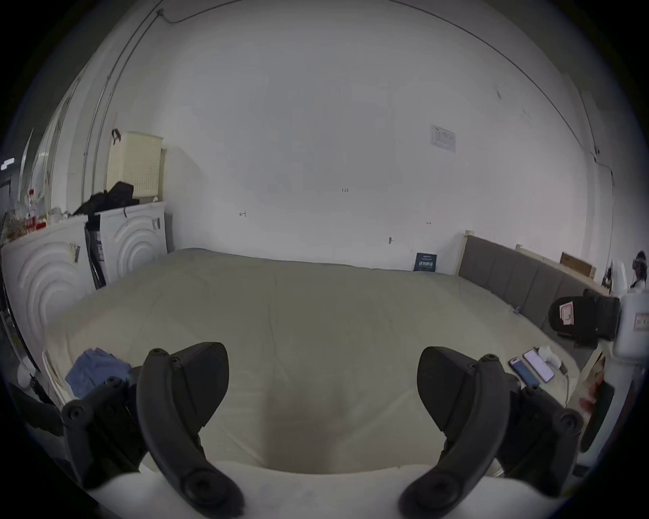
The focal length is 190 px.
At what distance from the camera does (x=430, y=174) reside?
1092mm

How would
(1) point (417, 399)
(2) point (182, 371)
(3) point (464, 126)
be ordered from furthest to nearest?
1. (3) point (464, 126)
2. (1) point (417, 399)
3. (2) point (182, 371)

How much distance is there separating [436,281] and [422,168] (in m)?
0.746

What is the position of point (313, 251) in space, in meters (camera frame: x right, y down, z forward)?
(-0.074, -0.057, 1.224)

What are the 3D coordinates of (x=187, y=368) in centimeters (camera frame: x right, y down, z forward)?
(-5.5, 4.4, 5.6)

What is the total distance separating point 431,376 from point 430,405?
0.049 ft

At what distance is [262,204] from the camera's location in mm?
1132

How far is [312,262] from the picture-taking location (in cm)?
124.1

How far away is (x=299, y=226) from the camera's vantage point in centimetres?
117.8

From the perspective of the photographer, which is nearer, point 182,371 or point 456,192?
point 182,371

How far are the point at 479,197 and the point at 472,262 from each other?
55.5cm

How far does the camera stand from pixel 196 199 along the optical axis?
1104 millimetres

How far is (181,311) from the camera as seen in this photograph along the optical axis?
50.0 centimetres

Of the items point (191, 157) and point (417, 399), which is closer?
point (417, 399)

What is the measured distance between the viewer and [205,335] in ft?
1.420

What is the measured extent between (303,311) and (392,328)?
0.997ft

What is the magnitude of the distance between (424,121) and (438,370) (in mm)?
1496

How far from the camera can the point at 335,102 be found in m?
0.943

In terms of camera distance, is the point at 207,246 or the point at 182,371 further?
the point at 207,246

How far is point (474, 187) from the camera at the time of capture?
1108 mm

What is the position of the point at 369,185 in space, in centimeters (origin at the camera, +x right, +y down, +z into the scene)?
(28.0, -46.5, 111.6)

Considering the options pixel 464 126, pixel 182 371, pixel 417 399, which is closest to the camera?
pixel 182 371

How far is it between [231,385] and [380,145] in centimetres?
134.0
